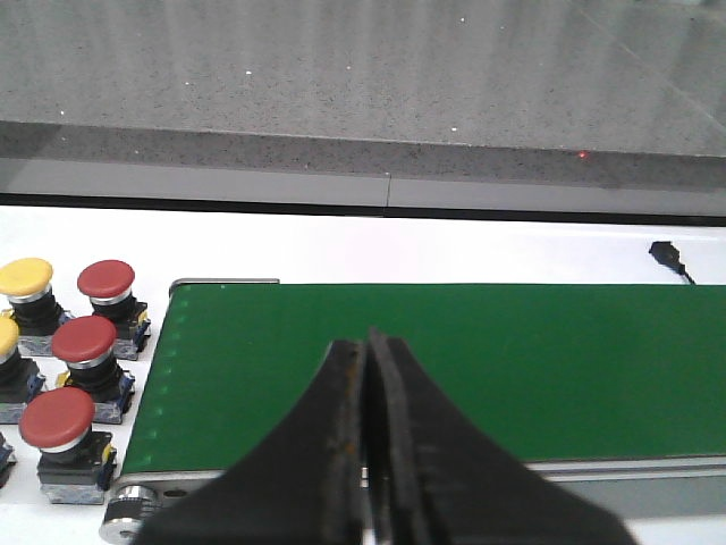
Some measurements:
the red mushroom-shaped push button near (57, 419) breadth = 37 mm.
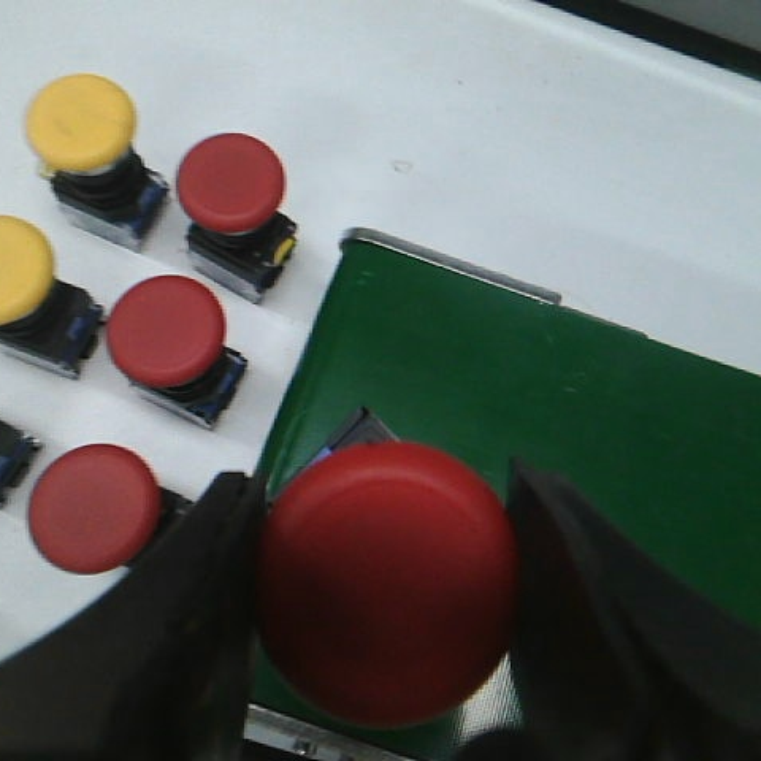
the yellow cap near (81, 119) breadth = 36 mm.
